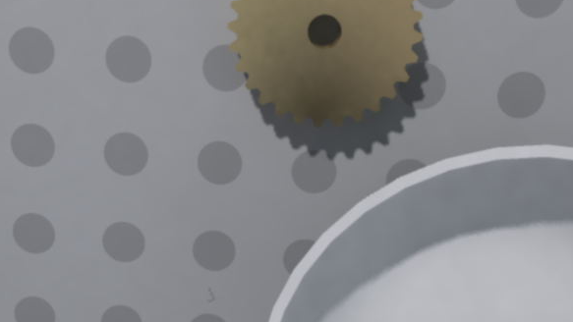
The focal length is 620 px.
distance the gear @ [324, 70] and the spot at [216, 16]
Tell me briefly.
3.7 cm
What's the z-distance of the gear @ [324, 70] from the camera? Tell me briefly.
About 16.9 cm from the camera.
What is the Euclidean distance between the spot at [442, 92] and the spot at [546, 302]? Tell me briefly.
7.4 cm or so.
